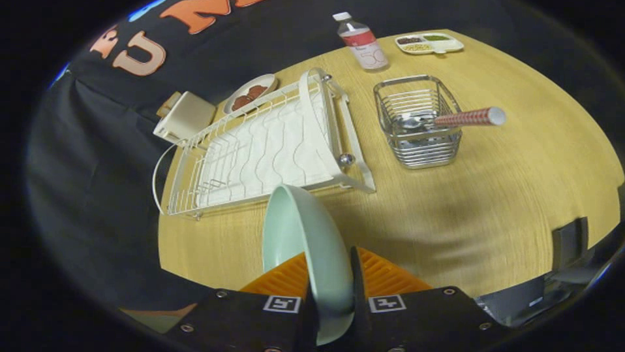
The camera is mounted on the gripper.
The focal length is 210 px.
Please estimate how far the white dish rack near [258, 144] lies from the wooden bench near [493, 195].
0.414 meters.

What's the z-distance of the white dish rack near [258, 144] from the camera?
0.425 meters.

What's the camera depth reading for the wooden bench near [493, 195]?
0.182 meters.

